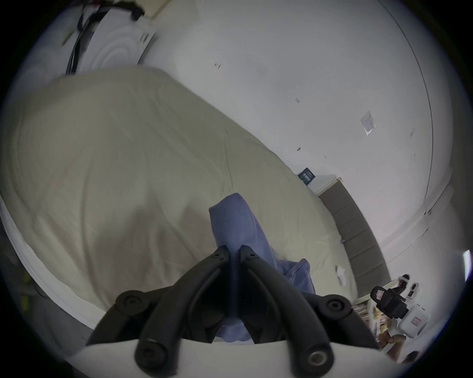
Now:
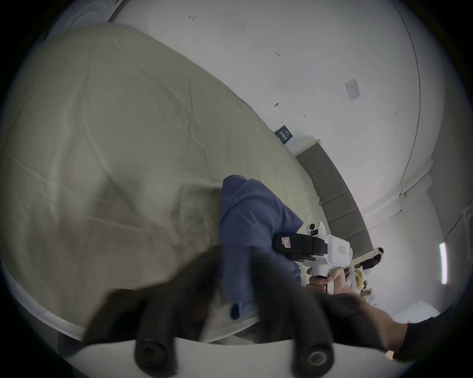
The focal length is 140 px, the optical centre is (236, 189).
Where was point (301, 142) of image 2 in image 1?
[324, 181]
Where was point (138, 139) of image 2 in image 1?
[205, 224]
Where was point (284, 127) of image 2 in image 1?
[306, 169]
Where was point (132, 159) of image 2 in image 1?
[205, 241]
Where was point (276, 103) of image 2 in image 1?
[298, 148]
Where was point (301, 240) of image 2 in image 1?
moved
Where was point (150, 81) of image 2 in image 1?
[198, 161]
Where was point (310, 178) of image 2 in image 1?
[333, 217]
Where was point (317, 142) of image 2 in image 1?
[338, 180]
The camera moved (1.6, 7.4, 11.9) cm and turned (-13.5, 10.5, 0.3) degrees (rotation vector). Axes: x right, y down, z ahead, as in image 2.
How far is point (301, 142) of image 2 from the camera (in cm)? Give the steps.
Same point in image 1: (324, 181)
Lens distortion: too large to triangulate
Depth by eye ≈ 134.8 cm
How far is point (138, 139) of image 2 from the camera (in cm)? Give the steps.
Same point in image 1: (205, 224)
Lens distortion: too large to triangulate
Depth by eye ≈ 14.7 cm
